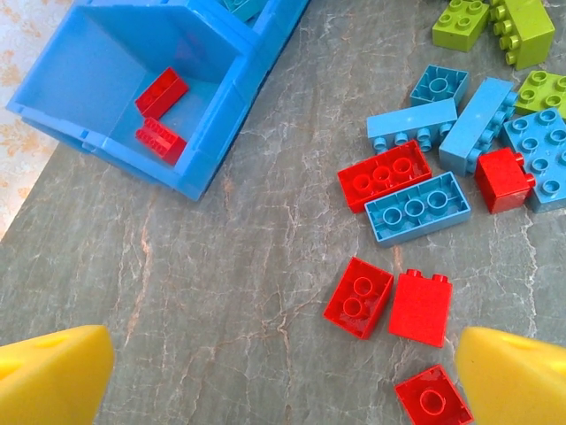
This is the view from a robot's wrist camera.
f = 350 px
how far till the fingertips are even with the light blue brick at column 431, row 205 Around 149 millimetres
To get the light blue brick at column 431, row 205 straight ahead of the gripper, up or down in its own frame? Down
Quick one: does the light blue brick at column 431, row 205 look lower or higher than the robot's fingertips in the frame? Higher
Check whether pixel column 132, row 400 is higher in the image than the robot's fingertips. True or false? False
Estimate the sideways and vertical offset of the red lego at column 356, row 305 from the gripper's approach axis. Right by 52 millimetres / down by 93 millimetres
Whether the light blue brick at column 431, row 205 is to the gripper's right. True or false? True
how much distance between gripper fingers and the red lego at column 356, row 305 Around 163 millimetres
